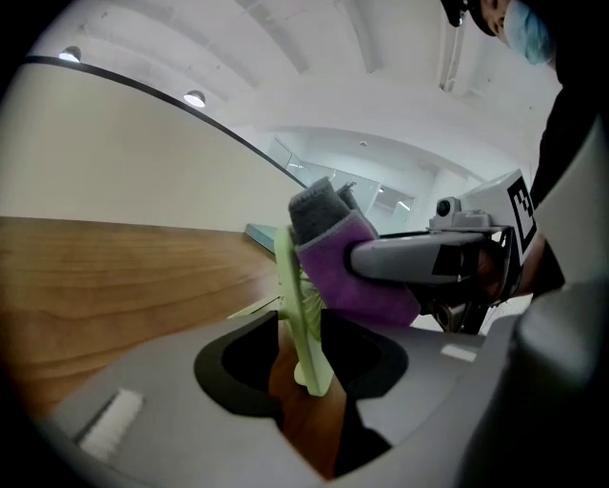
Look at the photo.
Question: Find the difference in distance from the camera, the spot at pixel <338, 137> versus the cloth seen at <356, 281>. No need to be exact.
Answer: 196 centimetres.

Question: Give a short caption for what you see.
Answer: Two grippers work together with a cloth and a light green object beside a wood-grain surface.

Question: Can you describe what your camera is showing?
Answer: A wide-angle view shows a light green object between dark gripper fingers, a second gripper pressing a purple and grey cloth against it, a wood-grain surface on the left and a person in a face mask at the upper right.

Question: What's the straight distance from the cloth seen at <356, 281> over to the spot at pixel <338, 137>? No need to be exact.
Answer: 269 centimetres.

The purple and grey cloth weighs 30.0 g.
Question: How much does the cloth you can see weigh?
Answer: The cloth weighs 30.0 g.

Question: Along the viewing direction, how far away is the spot at pixel <284, 356>? No need to be exact.
Answer: 13 centimetres.

Question: Need depth of the spot at pixel <366, 177> from the camera. No need to be exact.
Answer: 337 centimetres.

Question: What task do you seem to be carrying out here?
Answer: It looks like a light green object is being wiped with a cloth.

